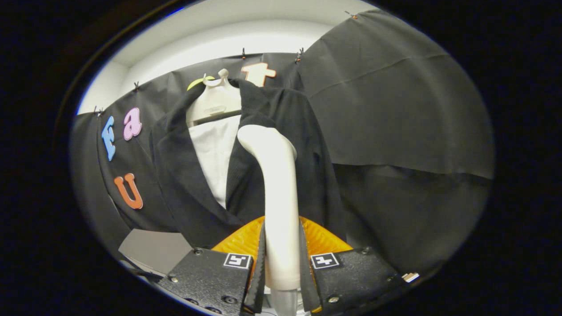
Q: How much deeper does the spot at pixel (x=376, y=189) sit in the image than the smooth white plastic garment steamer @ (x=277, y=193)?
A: 31.2 centimeters
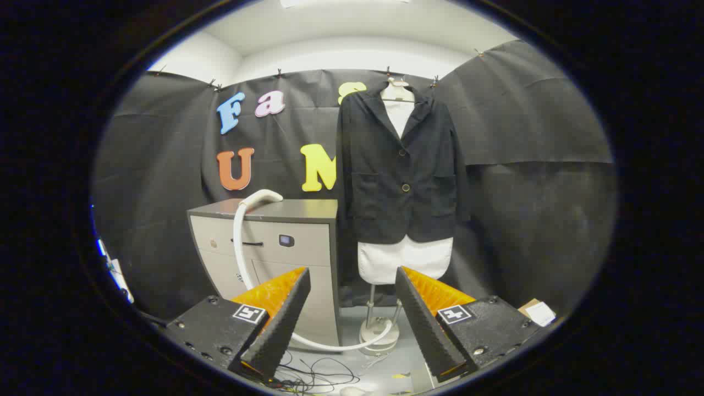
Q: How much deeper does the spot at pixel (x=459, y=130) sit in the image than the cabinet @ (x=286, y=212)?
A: 30.8 centimeters
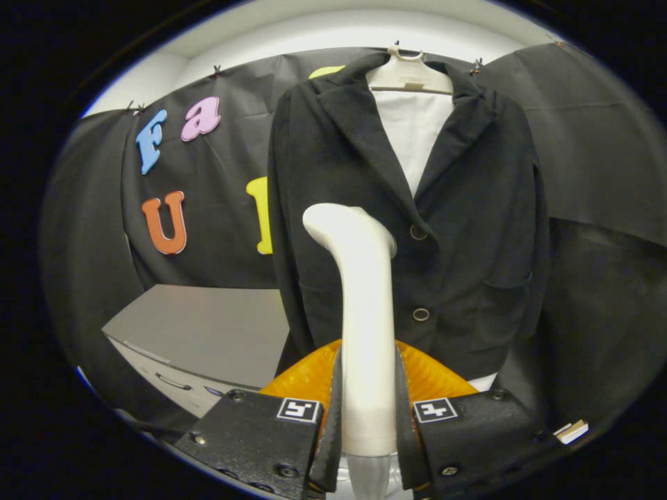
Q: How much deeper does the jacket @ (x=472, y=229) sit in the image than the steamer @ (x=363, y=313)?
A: 12.2 centimeters
